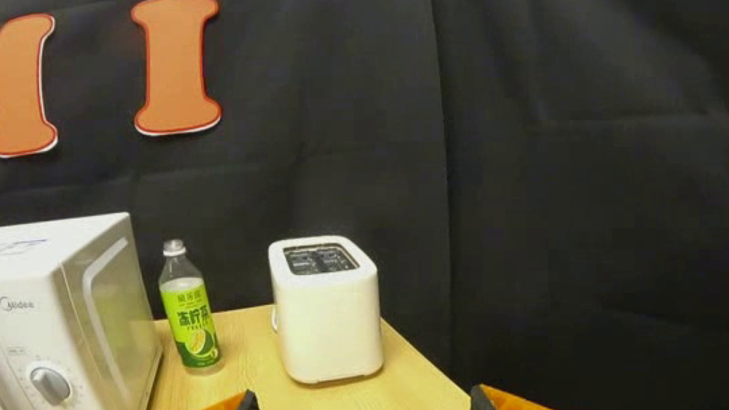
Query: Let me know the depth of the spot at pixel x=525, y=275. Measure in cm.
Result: Its depth is about 79 centimetres.
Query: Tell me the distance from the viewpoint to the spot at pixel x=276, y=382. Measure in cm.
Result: Roughly 49 centimetres from the viewpoint.
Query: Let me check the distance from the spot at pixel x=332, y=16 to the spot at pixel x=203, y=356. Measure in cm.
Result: About 75 centimetres.
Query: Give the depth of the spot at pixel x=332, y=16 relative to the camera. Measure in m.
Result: Roughly 0.81 metres from the viewpoint.
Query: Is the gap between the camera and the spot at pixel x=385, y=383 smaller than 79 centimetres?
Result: Yes
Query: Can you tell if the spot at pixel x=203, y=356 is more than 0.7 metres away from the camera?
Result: No
